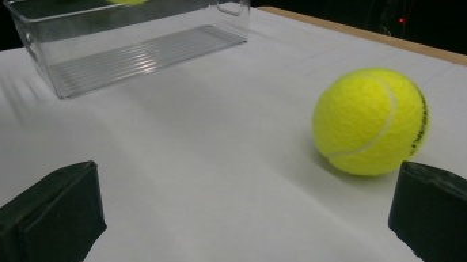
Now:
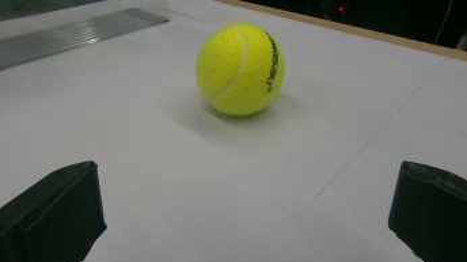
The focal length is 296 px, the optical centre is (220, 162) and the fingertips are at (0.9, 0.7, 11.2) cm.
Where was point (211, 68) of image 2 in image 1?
[343, 124]
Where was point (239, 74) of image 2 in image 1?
[381, 135]
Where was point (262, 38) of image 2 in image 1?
[412, 92]
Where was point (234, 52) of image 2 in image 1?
[378, 108]
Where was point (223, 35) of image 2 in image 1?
[361, 86]
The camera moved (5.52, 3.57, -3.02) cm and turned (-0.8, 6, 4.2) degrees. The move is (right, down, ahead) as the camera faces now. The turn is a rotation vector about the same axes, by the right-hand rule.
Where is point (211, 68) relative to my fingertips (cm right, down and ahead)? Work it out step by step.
In image 1: (343, 124)
Lens distortion: small
Without the rotation = (343, 124) rotated by (0.8, -6, -4.2) degrees = (305, 114)
Disparity in x = 305 − 211 = 94 px
Pixels from centre = 305 − 220 = 85 px
Depth = (focal length × move right − pixels from centre × move ahead) / disparity = (296 × 5.52 − 85 × (-3.02)) / 94 = (1633.92 − (-256.7)) / 94 = 1890.62 / 94 = 20.1 cm
Right of the camera = (x − centre x) × depth / focal length = (211 − 220) × 20.1 / 296 = -0.6 cm
Down from the camera = (y − centre y) × depth / focal length = (68 − 162) × 20.1 / 296 = -6.4 cm
From the fingertips = (right, down, depth) − fingertips = (-0.6, -6.4, 20.1) − (0.9, 0.7, 11.2) = (-1.5, -7.1, 8.9) cm
Would closing now pinch that exact spot? no
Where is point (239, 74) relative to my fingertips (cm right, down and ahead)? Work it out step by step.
In image 1: (381, 135)
Lens distortion: small
Without the rotation = (381, 135) rotated by (0.8, -6, -4.2) degrees = (341, 122)
Disparity in x = 341 − 239 = 102 px
Pixels from centre = 341 − 220 = 121 px
Depth = (focal length × move right − pixels from centre × move ahead) / disparity = (296 × 5.52 − 121 × (-3.02)) / 102 = (1633.92 − (-365.42)) / 102 = 1999.34 / 102 = 19.6 cm
Right of the camera = (x − centre x) × depth / focal length = (239 − 220) × 19.6 / 296 = 1.3 cm
Down from the camera = (y − centre y) × depth / focal length = (74 − 162) × 19.6 / 296 = -5.8 cm
From the fingertips = (right, down, depth) − fingertips = (1.3, -5.8, 19.6) − (0.9, 0.7, 11.2) = (0.4, -6.5, 8.4) cm
Would closing now pinch that exact spot? no
